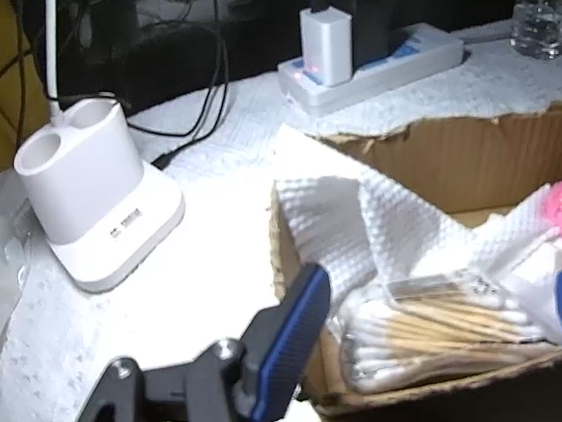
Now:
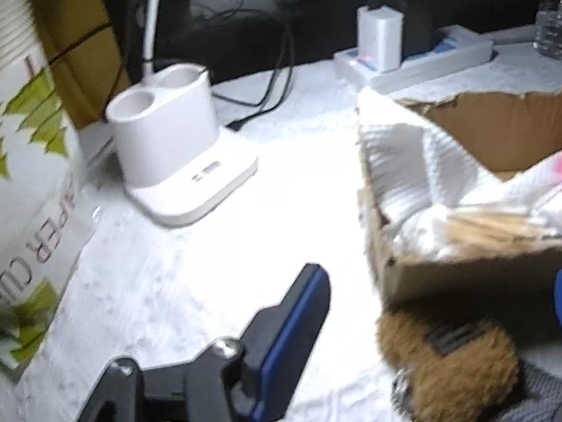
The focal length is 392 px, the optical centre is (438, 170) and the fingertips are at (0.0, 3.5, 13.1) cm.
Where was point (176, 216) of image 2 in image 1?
[95, 282]
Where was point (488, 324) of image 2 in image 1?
out of view
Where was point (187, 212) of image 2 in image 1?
[105, 277]
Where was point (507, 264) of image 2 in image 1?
[470, 388]
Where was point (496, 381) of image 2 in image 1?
out of view
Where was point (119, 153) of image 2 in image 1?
[34, 206]
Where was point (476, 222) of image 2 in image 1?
[431, 317]
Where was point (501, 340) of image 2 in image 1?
out of view
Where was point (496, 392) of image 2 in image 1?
out of view
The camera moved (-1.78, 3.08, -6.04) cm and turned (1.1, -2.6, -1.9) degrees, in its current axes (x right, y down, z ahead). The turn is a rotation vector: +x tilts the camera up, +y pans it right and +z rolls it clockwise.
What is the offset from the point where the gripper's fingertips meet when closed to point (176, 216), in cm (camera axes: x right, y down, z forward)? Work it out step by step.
Same point in image 1: (95, 282)
Lens distortion: too large to triangulate
Depth ≈ 22.4 cm
Right of the camera ≈ -18.0 cm
Down from the camera ≈ 3.2 cm
Offset = (right, down, depth) - fingertips = (-18.0, 3.2, 22.4) - (0.0, 3.5, 13.1) = (-18.0, -0.3, 9.3) cm
If I closed now, would that point be between the fingertips? no
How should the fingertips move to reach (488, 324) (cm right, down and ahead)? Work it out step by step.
Same point in image 1: out of view, so can't triangulate
Depth ≈ 17.4 cm
Right of the camera ≈ 2.3 cm
Down from the camera ≈ 7.3 cm
Offset = (right, down, depth) - fingertips = (2.3, 7.3, 17.4) - (0.0, 3.5, 13.1) = (2.3, 3.8, 4.3) cm
If I closed now, would that point be between the fingertips? no
